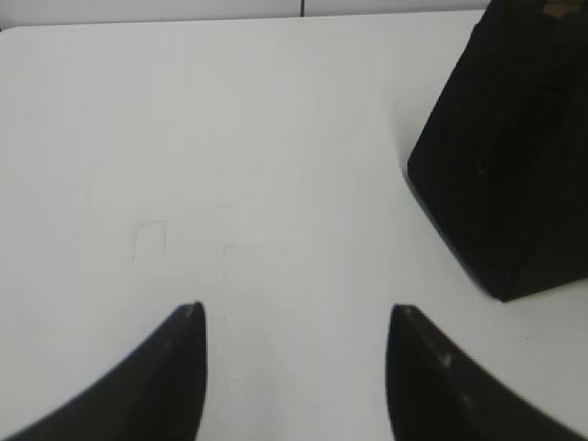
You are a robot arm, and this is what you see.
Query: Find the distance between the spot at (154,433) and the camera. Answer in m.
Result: 0.083 m.
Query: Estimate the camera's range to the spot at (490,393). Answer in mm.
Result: 83 mm.
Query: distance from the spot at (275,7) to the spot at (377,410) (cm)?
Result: 52.7 cm.
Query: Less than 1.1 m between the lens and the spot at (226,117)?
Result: Yes.
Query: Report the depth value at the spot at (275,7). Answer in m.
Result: 0.674 m.
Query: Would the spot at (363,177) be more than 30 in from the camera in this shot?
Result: No.
